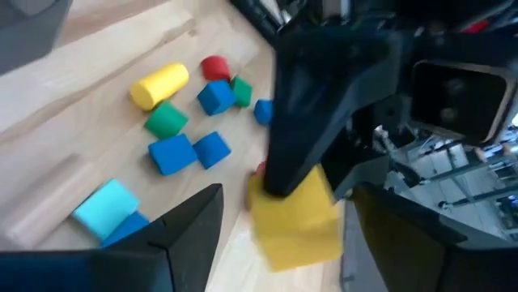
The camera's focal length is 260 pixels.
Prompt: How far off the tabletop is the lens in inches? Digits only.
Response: 9.1

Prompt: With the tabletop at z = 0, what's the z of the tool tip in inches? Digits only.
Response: 6.3

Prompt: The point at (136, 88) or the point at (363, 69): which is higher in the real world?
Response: point at (363, 69)

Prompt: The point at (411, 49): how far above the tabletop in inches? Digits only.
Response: 8.5

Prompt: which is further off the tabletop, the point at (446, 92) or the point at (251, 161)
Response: point at (446, 92)

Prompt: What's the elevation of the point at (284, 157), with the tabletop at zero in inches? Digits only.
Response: 6.6

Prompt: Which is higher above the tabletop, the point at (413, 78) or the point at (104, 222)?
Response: point at (413, 78)

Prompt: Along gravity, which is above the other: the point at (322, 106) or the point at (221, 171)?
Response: point at (322, 106)

